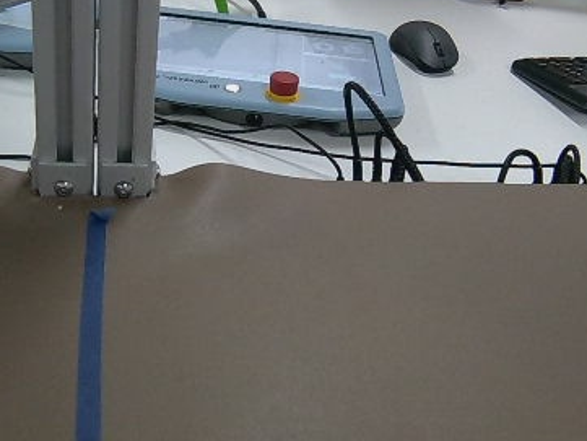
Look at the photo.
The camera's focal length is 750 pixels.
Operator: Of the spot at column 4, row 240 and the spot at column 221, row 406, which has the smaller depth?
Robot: spot at column 221, row 406
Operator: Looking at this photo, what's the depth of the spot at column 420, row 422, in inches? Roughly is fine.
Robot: 13
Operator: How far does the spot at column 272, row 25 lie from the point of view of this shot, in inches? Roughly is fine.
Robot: 35
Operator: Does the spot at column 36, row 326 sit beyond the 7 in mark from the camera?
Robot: yes
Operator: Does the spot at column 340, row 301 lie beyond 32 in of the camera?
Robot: no
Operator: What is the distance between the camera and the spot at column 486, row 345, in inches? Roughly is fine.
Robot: 15
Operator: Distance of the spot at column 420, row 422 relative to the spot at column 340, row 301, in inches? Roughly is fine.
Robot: 3
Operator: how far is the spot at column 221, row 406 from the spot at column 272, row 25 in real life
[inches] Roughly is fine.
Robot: 25
